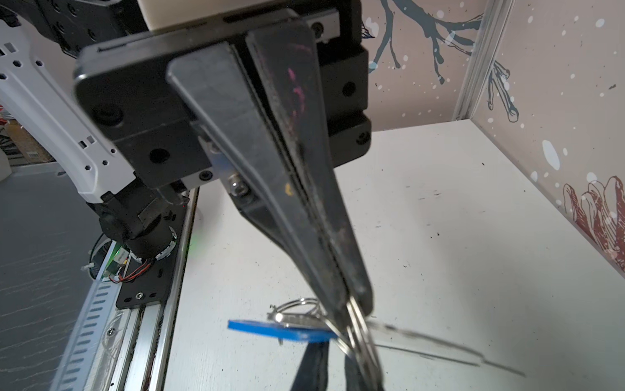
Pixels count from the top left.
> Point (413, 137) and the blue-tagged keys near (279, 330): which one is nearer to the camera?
The blue-tagged keys near (279, 330).
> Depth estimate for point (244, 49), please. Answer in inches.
About 3.4 inches.
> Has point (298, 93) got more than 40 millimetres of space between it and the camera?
Yes.
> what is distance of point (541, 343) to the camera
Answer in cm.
About 37.4 centimetres.
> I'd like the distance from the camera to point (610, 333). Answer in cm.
About 37.4 centimetres.
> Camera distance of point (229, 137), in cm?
About 7.5 centimetres.
